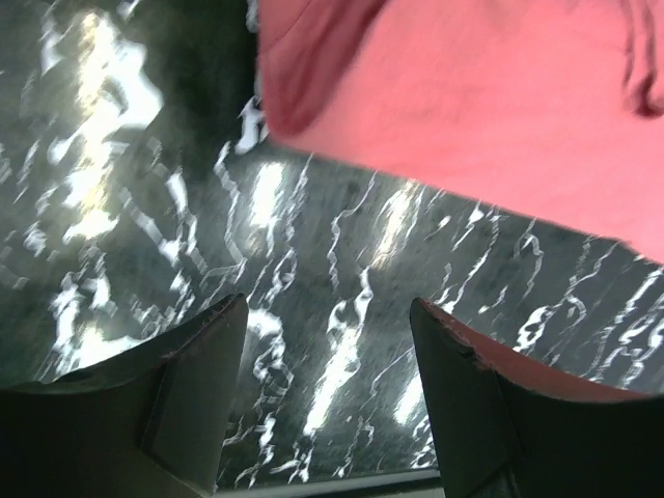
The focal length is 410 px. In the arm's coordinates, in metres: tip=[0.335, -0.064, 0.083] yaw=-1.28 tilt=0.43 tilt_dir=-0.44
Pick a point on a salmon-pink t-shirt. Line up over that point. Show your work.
Salmon-pink t-shirt: at (522, 106)
Where the gripper would land: (288, 219)
Error right in the picture ≈ 0.109 m
Error up in the picture ≈ 0.056 m
Picture right, in the arm's axes = (cos(yaw), sin(yaw)) = (cos(-1.28), sin(-1.28)) = (0.287, -0.958)
Picture up, in the arm's axes = (-sin(yaw), cos(yaw)) = (0.958, 0.287)
Move = error right · picture right + error up · picture up = 0.109 · (0.287, -0.958) + 0.056 · (0.958, 0.287) = (0.085, -0.088) m
Goal = tip + move = (0.335, -0.064) + (0.085, -0.088) = (0.420, -0.152) m
Length of the move = √(0.085² + (-0.088)²) = 0.122 m
Already lined up (within 0.02 m)? 0.122 ≥ 0.02, so no
